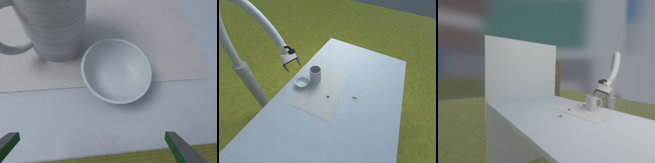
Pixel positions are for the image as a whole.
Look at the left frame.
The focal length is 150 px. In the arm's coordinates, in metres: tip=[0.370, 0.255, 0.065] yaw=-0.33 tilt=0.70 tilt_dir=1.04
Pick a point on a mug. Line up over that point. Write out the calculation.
Mug: at (49, 28)
Going straight down, the gripper lands at: (87, 138)
Gap right in the image ≈ -0.043 m
Gap up in the image ≈ 0.095 m
Image right, in the arm's axes = (cos(yaw), sin(yaw)) = (cos(-0.33), sin(-0.33)) = (0.946, -0.324)
Image up, in the arm's axes = (-sin(yaw), cos(yaw)) = (0.324, 0.946)
Move = gap right × image right + gap up × image up = -0.043 × (0.946, -0.324) + 0.095 × (0.324, 0.946) = (-0.010, 0.104) m
Goal = tip + move = (0.370, 0.255) + (-0.010, 0.104) = (0.360, 0.359) m
Length of the move = √((-0.010)² + 0.104²) = 0.104 m
Already lined up (within 0.02 m)? 0.104 ≥ 0.02, so no
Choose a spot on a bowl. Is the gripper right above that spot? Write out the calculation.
Bowl: at (116, 71)
Going straight down, the gripper lands at: (87, 138)
Gap right in the image ≈ 0.035 m
Gap up in the image ≈ 0.086 m
Image right, in the arm's axes = (cos(yaw), sin(yaw)) = (cos(-0.33), sin(-0.33)) = (0.946, -0.324)
Image up, in the arm's axes = (-sin(yaw), cos(yaw)) = (0.324, 0.946)
Move = gap right × image right + gap up × image up = 0.035 × (0.946, -0.324) + 0.086 × (0.324, 0.946) = (0.061, 0.070) m
Goal = tip + move = (0.370, 0.255) + (0.061, 0.070) = (0.431, 0.325) m
Length of the move = √(0.061² + 0.070²) = 0.093 m
Lined up (within 0.02 m)? 0.093 ≥ 0.02, so no
